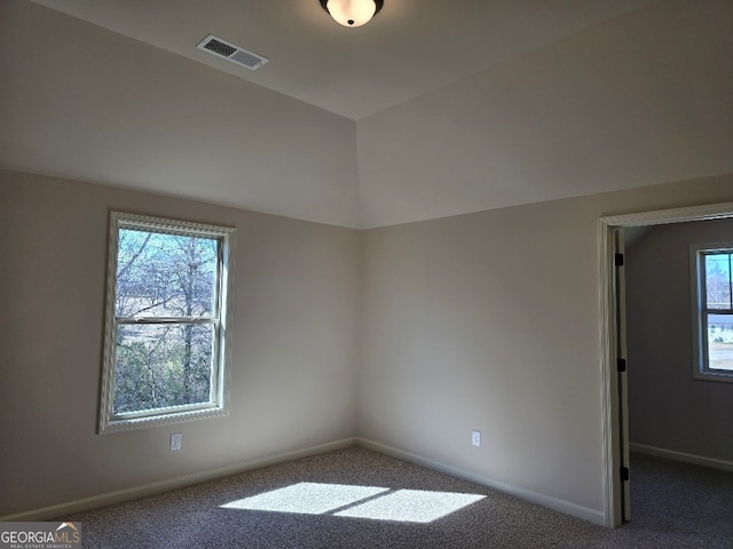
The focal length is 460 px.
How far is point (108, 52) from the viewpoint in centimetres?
257

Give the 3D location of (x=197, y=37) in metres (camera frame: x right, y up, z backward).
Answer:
(-0.94, 1.32, -2.55)

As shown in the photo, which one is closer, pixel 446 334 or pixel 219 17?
pixel 219 17

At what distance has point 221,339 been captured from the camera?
388 centimetres

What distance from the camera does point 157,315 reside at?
3.58 m

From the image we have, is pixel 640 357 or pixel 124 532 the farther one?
pixel 640 357

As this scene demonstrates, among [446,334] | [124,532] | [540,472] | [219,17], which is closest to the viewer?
[219,17]

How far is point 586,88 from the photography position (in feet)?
8.77

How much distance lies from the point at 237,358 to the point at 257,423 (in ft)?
2.03

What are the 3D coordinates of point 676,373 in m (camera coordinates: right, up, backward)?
(3.05, -0.98, -4.51)

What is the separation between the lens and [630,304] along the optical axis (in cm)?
487

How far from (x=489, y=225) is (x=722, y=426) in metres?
2.88

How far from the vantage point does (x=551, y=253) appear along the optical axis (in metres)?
3.42

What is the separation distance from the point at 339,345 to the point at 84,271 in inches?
95.1

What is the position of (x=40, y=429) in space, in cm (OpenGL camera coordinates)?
(-209, -100, -294)

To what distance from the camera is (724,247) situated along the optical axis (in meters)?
4.30

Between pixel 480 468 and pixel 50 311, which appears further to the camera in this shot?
pixel 480 468

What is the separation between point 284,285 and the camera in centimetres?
429

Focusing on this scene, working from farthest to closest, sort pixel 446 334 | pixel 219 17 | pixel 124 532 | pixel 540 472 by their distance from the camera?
pixel 446 334, pixel 540 472, pixel 124 532, pixel 219 17

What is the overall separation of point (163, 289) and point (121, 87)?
1518 mm

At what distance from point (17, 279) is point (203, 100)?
1.64m

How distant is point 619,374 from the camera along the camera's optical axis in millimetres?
3133

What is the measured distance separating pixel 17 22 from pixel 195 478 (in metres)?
3.19
